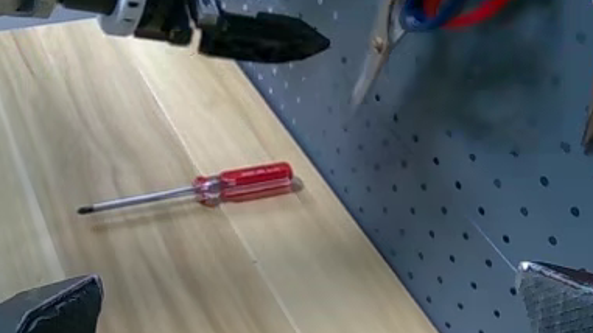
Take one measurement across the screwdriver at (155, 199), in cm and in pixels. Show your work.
Real size ≈ 18.6 cm
Opposite edges: (78, 212), (293, 176)
Size in pixels = √((293 − 78)² + (212 − 176)²) = 218 px
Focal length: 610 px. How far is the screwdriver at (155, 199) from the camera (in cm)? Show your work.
Distance from the camera = focal length × real size ÷ size in pixels = 610 × 18.6 ÷ 218 = 52.0 cm
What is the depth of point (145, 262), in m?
0.46
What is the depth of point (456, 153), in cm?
39.2
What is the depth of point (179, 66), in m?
0.64
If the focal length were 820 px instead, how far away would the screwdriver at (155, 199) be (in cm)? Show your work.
Distance from the camera = focal length × real size ÷ size in pixels = 820 × 18.6 ÷ 218 = 70.0 cm
